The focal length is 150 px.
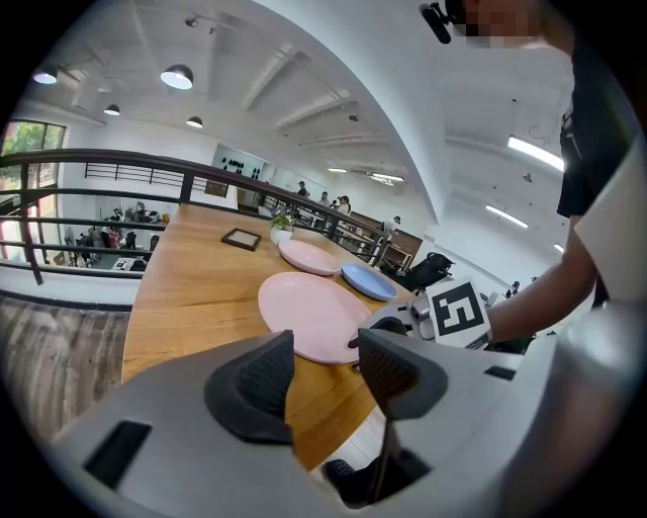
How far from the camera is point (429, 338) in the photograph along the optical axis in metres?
0.155

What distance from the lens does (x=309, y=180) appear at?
572.5 cm

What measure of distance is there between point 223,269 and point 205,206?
705 millimetres

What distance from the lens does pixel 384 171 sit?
15.389ft

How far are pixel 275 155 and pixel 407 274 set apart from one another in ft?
19.820

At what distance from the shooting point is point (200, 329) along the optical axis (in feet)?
0.564

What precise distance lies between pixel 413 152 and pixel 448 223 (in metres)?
3.585

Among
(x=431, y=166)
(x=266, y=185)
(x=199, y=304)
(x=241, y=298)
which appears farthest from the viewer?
(x=431, y=166)

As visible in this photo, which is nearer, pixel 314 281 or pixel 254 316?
pixel 254 316

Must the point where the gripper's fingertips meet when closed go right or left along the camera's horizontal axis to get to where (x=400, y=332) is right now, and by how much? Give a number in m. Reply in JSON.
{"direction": "right", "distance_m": 0.106}

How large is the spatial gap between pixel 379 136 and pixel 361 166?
1.937 metres

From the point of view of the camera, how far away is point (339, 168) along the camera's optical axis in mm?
5673

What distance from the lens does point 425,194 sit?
2.749 metres

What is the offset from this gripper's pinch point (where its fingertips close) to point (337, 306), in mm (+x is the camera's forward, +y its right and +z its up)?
(253, 24, -63)

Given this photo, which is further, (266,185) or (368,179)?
(368,179)

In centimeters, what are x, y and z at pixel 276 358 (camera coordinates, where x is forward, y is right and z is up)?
(7.1, -2.5, -5.3)

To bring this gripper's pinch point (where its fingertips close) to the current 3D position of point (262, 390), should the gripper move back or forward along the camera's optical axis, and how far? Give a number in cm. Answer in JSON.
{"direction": "back", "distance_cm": 5.4}

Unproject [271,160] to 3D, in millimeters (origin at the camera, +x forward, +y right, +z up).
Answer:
(5065, -2004, 3755)

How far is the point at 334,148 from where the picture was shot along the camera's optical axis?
4.794 m

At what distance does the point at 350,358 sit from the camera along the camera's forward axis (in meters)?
0.211

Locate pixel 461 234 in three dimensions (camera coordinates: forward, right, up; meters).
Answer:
(3.785, 4.293, 0.764)

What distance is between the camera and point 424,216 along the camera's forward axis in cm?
456.3

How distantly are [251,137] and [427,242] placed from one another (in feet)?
23.155

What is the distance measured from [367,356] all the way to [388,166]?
5706 millimetres

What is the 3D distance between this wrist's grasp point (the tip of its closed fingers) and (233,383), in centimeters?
8.1

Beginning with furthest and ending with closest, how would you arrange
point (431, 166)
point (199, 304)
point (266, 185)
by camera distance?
point (431, 166)
point (266, 185)
point (199, 304)

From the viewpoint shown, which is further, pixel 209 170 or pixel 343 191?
pixel 343 191
